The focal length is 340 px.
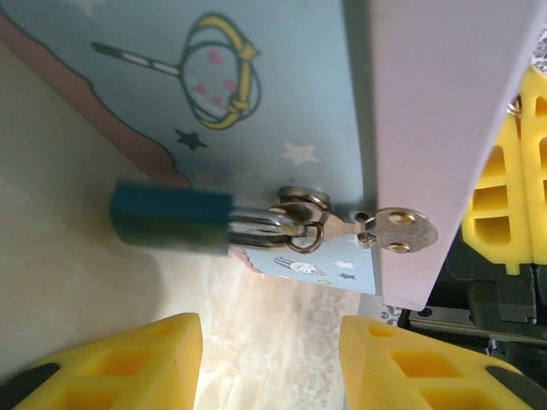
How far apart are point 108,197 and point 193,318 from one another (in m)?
0.04

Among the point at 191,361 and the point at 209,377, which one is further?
the point at 209,377

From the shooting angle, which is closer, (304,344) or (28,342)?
(28,342)

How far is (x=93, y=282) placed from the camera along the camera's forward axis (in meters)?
0.08

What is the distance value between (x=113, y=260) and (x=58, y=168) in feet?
0.09

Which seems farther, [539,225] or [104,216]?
[539,225]

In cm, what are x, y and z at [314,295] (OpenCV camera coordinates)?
(3.9, 7.2, 27.7)

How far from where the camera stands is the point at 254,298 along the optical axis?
0.16 m

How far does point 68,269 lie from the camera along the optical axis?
0.234 feet

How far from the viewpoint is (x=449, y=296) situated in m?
0.15

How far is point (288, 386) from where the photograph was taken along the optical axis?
23.3 centimetres

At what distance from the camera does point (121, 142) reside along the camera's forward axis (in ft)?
0.25

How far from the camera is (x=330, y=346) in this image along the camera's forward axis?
369mm

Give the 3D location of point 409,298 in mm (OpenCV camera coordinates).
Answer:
(52, 33, 122)

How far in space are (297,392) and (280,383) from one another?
5.6 cm

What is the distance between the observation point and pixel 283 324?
210mm

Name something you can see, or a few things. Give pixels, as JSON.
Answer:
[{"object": "blue padlock", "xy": [172, 218]}]

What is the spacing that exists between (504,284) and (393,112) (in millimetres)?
100
